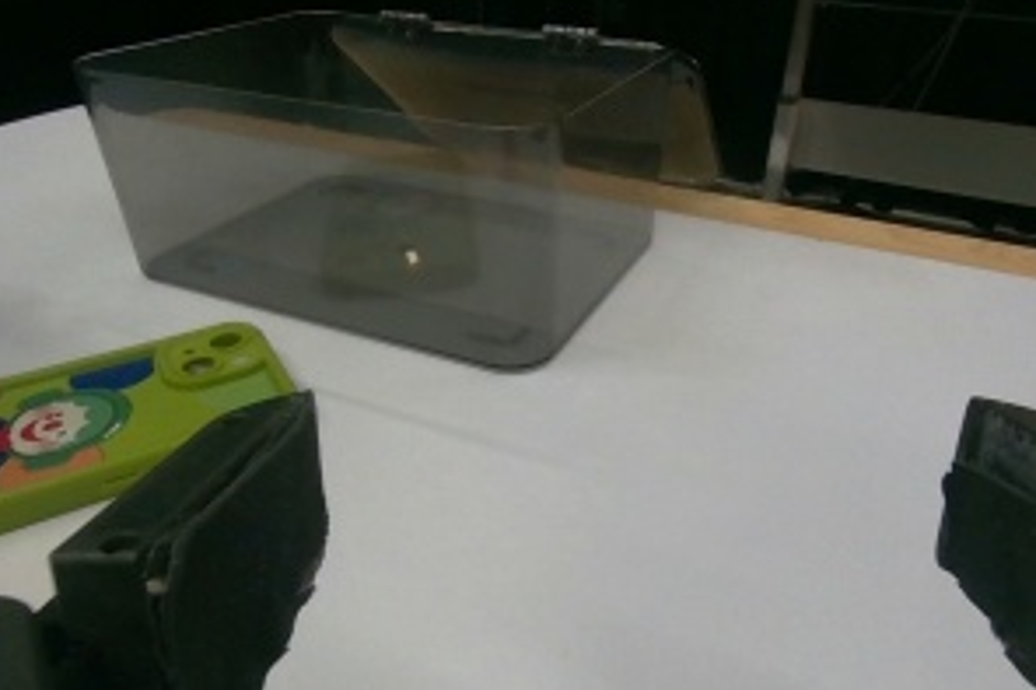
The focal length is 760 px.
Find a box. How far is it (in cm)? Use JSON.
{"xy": [383, 169], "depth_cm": 27.7}
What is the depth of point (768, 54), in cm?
168.9
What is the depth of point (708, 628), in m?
0.206
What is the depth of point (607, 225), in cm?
33.0
